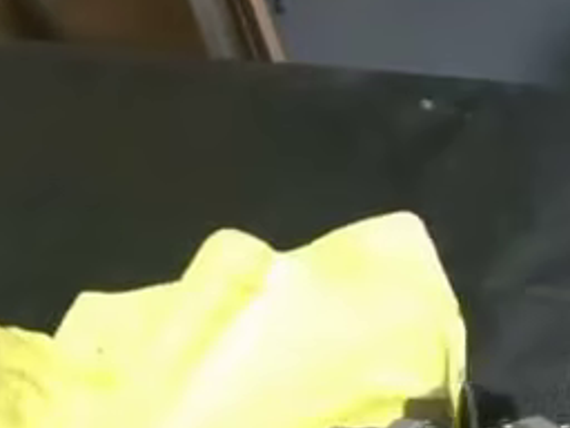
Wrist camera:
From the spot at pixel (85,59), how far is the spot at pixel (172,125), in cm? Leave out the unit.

13.0

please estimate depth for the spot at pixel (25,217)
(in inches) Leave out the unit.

14.8

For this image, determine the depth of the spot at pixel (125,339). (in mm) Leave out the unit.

282

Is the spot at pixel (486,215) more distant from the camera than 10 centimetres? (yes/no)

yes

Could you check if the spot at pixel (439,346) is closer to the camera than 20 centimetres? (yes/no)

no

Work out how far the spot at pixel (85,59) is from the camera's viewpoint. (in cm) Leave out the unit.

50.6

